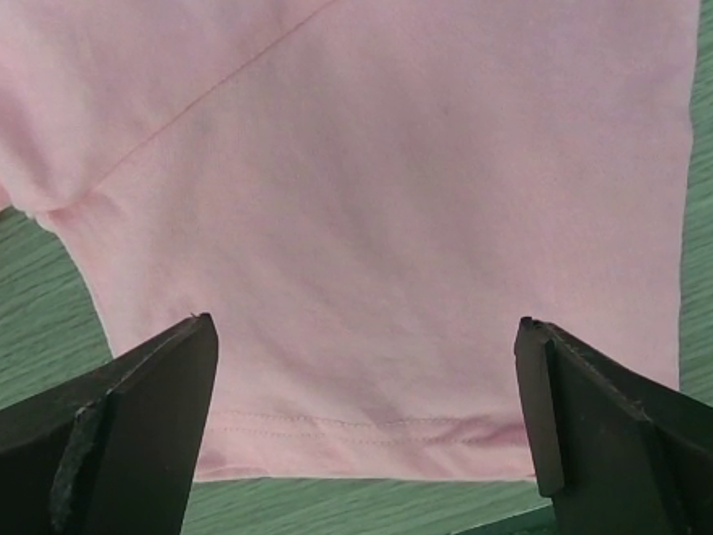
Input: Check: the sleeve hem at pixel (346,435) nearer than 10 cm to camera?
Output: nope
Input: what is distance of the spot at (62,265) to the camera
Report lengths in centimeters.
Output: 21.6
Input: Work out how far the spot at (168,113) is from the camera's viewpoint. Report lengths in centimeters.
Output: 19.2
Input: Would you say the spot at (374,315) or the spot at (579,388) is farther from the camera?
Output: spot at (374,315)
Input: Can you tell how far the spot at (353,149) is from the camera, in centimeters?
Output: 18.8
